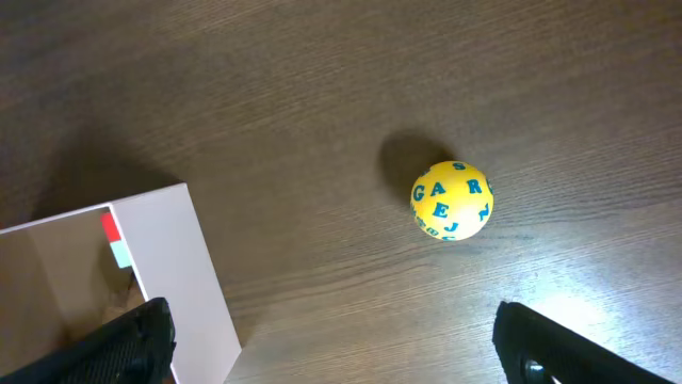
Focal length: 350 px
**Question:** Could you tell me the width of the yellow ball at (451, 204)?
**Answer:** Approximately 2.4 inches.

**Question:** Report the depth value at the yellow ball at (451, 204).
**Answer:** 10.3 inches, roughly.

